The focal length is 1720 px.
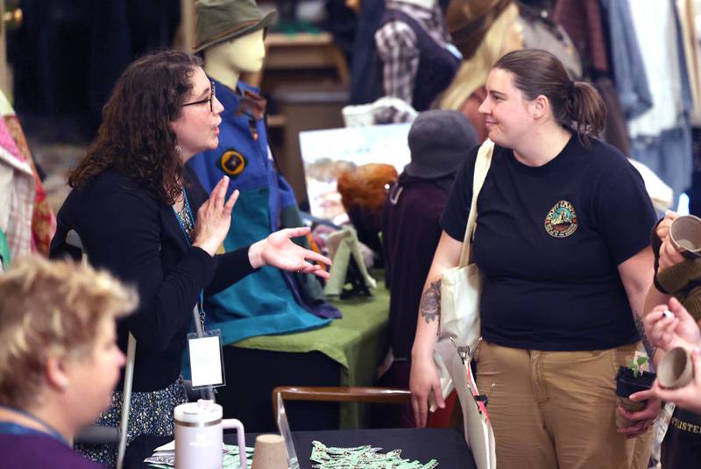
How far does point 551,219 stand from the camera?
425 cm

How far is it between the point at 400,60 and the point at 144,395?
482 centimetres

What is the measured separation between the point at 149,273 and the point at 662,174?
6.75 meters

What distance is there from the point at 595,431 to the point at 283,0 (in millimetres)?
7889

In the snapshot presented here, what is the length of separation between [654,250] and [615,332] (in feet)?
2.22

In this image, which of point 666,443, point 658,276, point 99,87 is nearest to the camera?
point 658,276

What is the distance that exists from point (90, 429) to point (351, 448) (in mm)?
595

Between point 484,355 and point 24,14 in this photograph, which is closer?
point 484,355

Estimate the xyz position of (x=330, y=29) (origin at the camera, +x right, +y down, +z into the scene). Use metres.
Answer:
(-0.13, -1.35, 11.34)

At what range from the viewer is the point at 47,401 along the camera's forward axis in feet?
7.82

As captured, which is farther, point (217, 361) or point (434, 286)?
point (434, 286)

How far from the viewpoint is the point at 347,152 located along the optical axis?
7.20 meters

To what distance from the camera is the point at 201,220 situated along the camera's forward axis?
4067mm

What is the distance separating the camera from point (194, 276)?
3.81 metres

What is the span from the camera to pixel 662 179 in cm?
1000

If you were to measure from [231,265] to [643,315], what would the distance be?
41.4 inches

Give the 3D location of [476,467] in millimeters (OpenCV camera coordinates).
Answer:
(270, 501, 3700)

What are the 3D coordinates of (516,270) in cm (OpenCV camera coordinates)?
(42, 9, 433)

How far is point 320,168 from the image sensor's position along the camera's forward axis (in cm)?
718

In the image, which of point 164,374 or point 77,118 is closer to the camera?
point 164,374

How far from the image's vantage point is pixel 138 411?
398 centimetres

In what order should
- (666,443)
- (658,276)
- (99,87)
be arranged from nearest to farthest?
(658,276)
(666,443)
(99,87)

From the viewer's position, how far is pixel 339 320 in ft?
19.2
